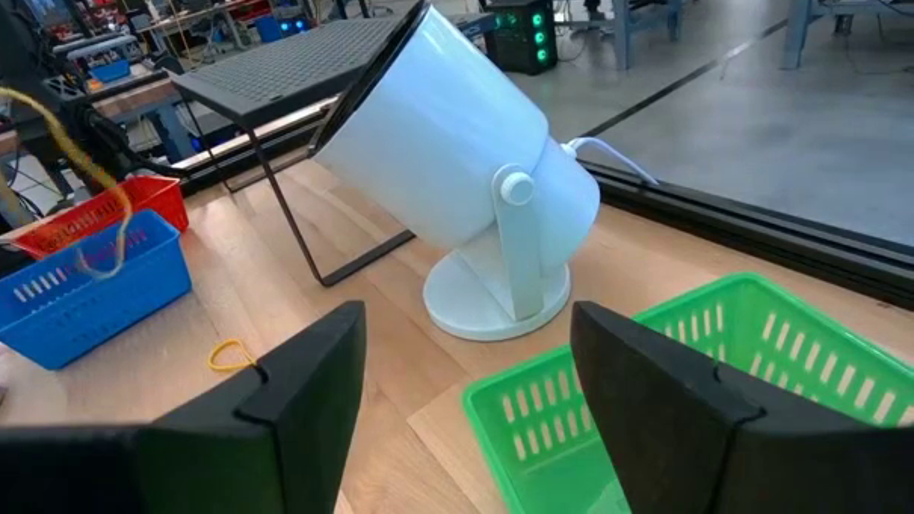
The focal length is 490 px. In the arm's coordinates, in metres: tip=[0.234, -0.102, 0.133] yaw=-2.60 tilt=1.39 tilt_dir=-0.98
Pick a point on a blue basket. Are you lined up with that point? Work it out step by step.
Blue basket: pixel (83, 297)
Where the gripper would land if lowered vertically: below the picture
Gap right in the picture ≈ -0.320 m
Gap up in the picture ≈ 0.224 m
Picture right, in the arm's axes = (cos(yaw), sin(yaw)) = (cos(-2.60), sin(-2.60)) = (-0.857, -0.516)
Picture up, in the arm's axes = (-sin(yaw), cos(yaw)) = (0.516, -0.857)
Move = gap right × picture right + gap up × picture up = -0.320 × (-0.857, -0.516) + 0.224 × (0.516, -0.857) = (0.390, -0.027) m
New position = tip + move = (0.234, -0.102) + (0.390, -0.027) = (0.624, -0.129) m
Length of the move = √(0.390² + (-0.027)²) = 0.391 m
Lined up (within 0.02 m)? 0.391 ≥ 0.02, so no
